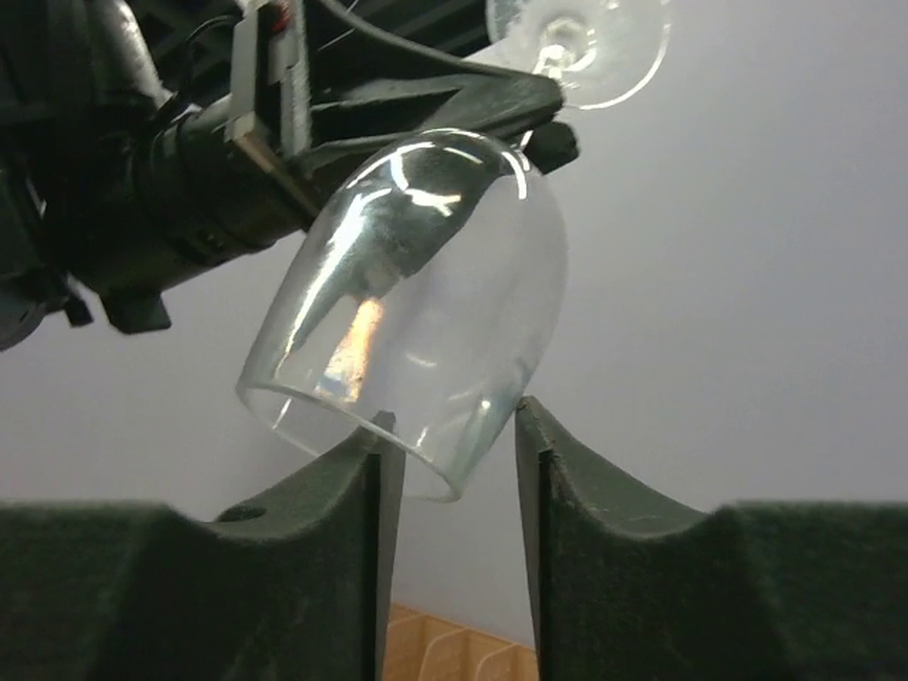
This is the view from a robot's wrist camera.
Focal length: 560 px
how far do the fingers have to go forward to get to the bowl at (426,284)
Around 2.9 centimetres.
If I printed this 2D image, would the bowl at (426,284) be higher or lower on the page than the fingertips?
Higher.
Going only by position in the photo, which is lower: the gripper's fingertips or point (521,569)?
Point (521,569).
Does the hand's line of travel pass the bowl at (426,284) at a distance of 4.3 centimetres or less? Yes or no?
Yes.
